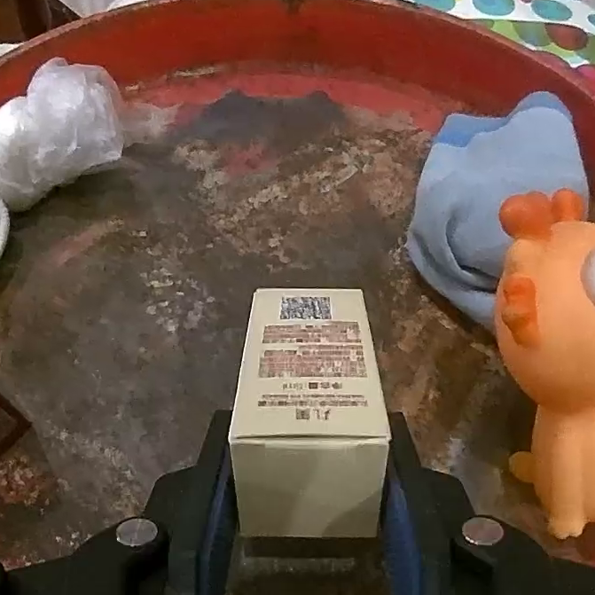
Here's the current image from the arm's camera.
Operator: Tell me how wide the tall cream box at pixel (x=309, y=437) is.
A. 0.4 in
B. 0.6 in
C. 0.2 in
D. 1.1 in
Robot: D
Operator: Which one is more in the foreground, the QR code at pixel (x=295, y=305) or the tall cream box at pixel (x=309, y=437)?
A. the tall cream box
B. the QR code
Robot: A
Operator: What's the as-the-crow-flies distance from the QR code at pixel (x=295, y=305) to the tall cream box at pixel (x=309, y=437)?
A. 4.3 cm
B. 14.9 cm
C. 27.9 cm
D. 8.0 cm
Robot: A
